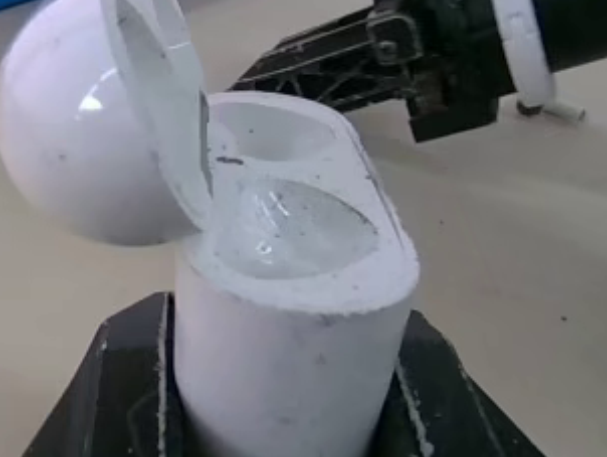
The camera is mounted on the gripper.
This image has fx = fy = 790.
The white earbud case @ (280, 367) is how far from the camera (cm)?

6.3 cm

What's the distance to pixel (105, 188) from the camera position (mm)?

58 mm

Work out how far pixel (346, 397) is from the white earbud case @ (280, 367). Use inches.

0.3 in

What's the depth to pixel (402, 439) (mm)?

69 mm

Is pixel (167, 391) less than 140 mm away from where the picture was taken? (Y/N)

Y

